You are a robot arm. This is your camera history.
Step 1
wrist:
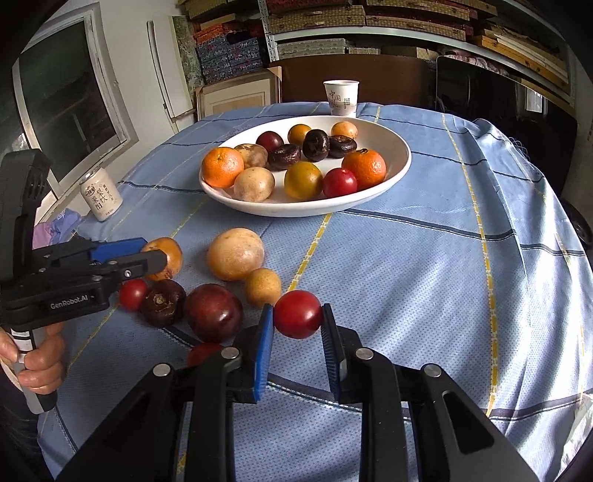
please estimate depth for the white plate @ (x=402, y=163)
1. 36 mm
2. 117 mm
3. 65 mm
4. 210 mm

4. 210 mm

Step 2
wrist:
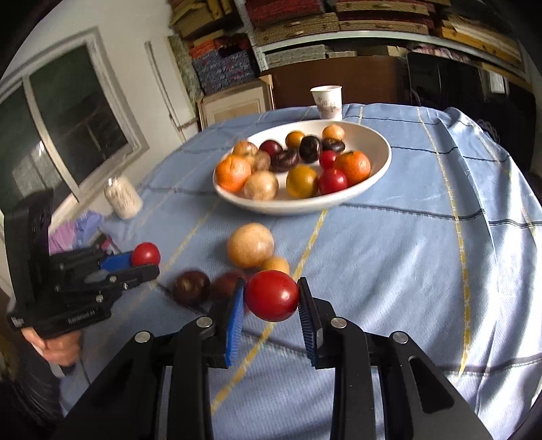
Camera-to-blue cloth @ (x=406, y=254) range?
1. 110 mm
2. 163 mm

2. 163 mm

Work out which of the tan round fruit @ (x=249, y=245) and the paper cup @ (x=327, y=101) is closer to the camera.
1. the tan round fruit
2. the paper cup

1. the tan round fruit

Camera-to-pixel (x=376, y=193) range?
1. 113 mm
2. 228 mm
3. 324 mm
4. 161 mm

2. 228 mm

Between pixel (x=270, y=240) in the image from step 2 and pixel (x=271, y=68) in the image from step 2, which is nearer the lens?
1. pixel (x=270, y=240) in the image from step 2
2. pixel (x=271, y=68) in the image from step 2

1. pixel (x=270, y=240) in the image from step 2

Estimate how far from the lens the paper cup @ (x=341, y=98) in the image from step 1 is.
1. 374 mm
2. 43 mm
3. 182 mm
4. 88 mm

1. 374 mm

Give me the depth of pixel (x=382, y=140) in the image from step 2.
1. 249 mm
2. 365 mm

1. 249 mm

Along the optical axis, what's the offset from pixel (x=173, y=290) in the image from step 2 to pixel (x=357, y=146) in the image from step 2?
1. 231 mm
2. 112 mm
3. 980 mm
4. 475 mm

2. 112 mm

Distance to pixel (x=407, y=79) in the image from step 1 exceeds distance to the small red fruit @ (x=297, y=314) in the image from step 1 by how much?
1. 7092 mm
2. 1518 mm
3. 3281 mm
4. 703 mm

4. 703 mm

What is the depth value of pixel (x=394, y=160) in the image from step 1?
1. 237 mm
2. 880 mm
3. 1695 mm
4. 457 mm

1. 237 mm

